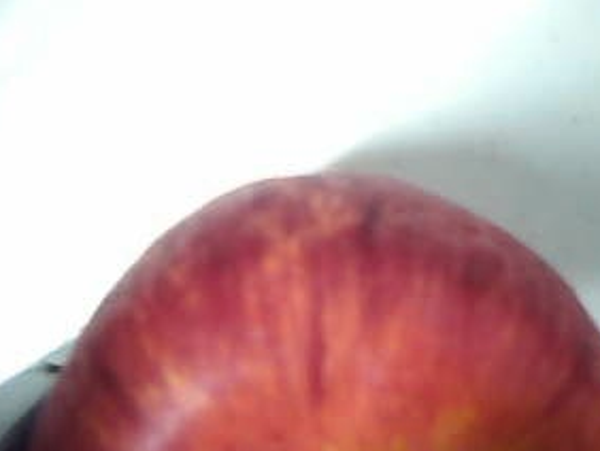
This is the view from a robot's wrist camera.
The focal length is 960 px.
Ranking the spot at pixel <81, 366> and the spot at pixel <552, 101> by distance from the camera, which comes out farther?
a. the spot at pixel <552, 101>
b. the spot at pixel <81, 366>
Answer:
a.
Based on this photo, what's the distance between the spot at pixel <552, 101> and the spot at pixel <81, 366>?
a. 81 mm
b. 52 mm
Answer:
a.
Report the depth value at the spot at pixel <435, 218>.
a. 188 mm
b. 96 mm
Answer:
b.
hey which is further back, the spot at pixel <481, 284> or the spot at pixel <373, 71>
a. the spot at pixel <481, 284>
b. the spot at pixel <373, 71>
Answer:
b.
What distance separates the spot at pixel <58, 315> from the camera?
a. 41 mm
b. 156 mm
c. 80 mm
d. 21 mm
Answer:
b.
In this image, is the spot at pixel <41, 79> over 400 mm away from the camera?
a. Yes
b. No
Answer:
b.
